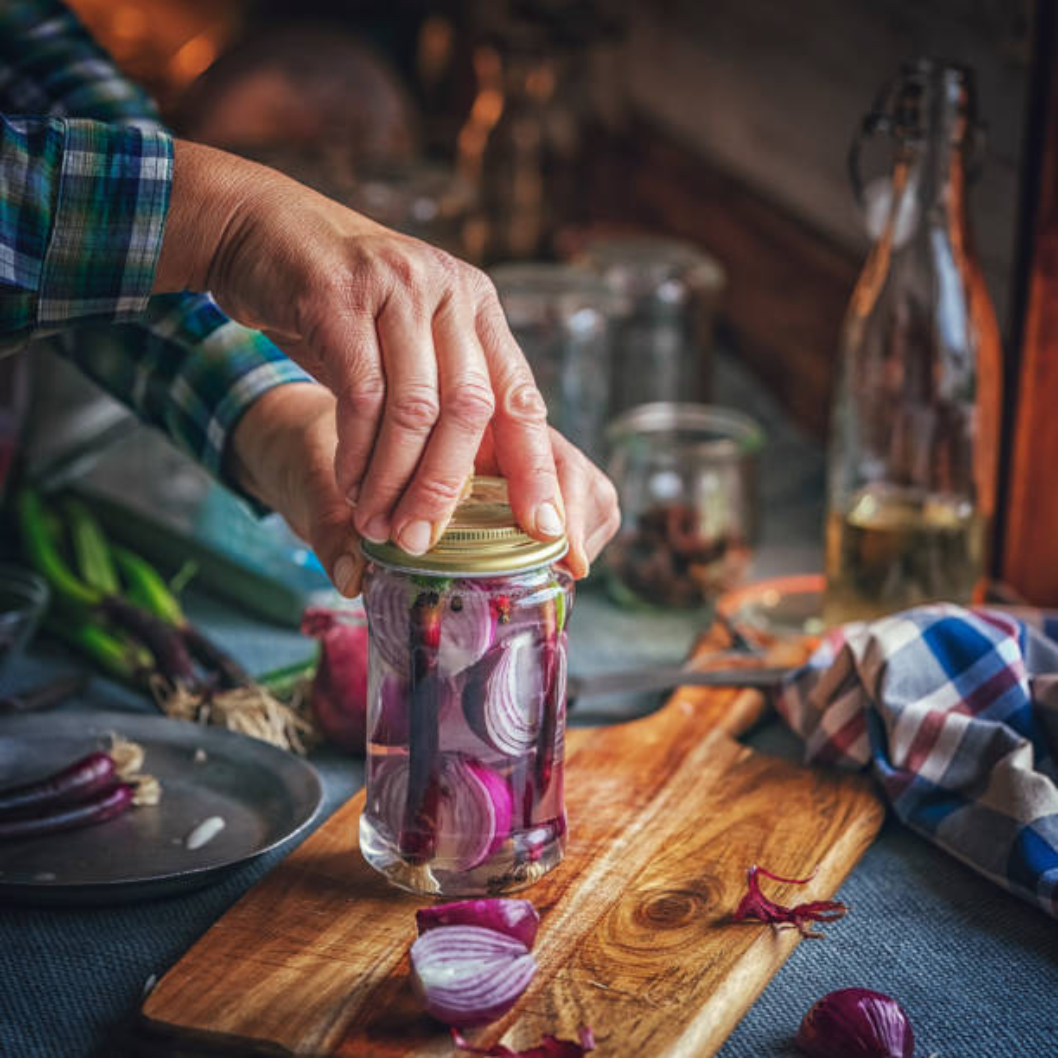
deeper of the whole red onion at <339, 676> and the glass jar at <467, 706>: the whole red onion
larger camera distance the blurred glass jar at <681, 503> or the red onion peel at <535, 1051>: the blurred glass jar
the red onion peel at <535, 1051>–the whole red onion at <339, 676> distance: 9 in
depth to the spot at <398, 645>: 30 in
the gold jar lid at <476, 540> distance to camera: 29 in
